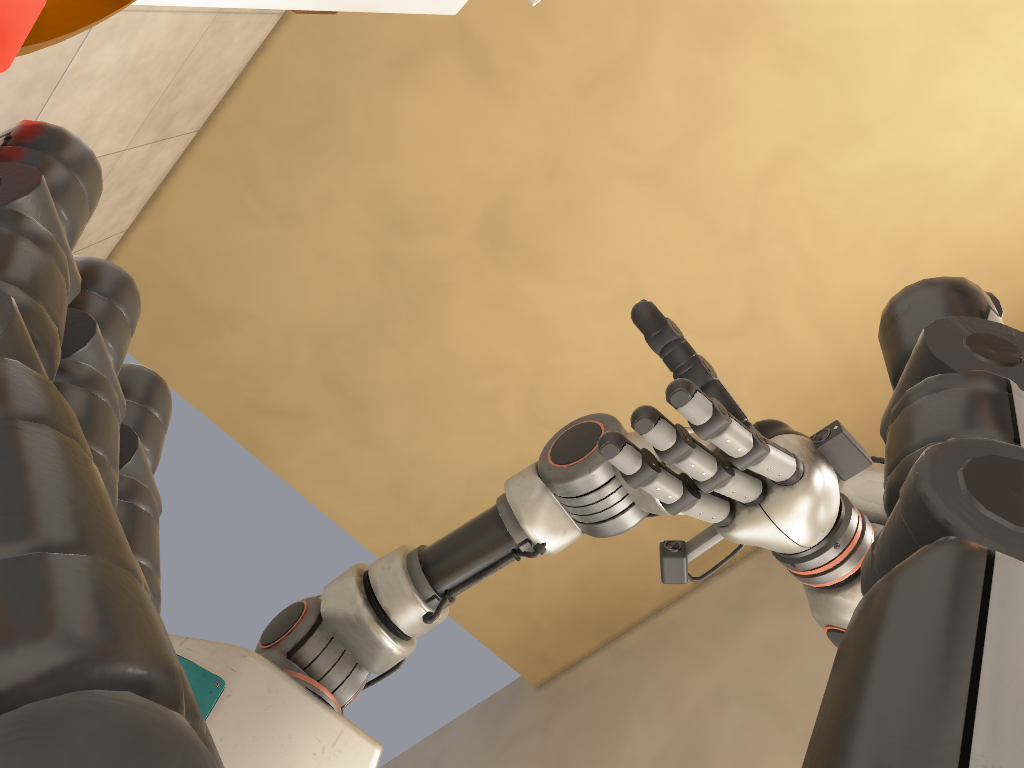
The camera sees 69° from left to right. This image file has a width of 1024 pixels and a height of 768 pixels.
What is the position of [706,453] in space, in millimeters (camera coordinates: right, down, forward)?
(102, 36, 393)

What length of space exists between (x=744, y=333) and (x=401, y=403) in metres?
1.629

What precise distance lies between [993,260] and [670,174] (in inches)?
52.96

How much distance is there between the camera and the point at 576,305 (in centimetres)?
331.3

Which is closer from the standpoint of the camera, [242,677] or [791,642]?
[242,677]

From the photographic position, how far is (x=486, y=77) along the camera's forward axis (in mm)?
2948

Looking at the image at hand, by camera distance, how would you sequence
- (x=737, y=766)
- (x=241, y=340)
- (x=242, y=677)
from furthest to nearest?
(x=241, y=340)
(x=737, y=766)
(x=242, y=677)

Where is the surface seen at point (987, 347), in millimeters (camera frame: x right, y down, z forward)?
(72, -6, 113)

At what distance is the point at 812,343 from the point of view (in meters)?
3.256

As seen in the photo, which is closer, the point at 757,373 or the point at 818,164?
the point at 818,164

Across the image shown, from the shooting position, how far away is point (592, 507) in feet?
2.454

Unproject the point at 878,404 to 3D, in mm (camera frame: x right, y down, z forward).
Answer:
(1637, 92, 3341)

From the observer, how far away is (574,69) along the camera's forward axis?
9.501 feet

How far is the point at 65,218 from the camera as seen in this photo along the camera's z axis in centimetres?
10.3

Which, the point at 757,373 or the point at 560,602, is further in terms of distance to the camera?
the point at 560,602

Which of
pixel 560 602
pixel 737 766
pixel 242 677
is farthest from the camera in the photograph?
pixel 560 602

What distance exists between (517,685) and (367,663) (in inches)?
159.18

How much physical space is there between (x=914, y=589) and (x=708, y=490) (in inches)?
13.11

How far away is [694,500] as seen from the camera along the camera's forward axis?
1.339ft

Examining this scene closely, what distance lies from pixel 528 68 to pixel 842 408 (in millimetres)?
2008

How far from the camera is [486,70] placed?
2.936 metres

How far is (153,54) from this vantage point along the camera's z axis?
91.07 inches

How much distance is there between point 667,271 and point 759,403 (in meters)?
0.765
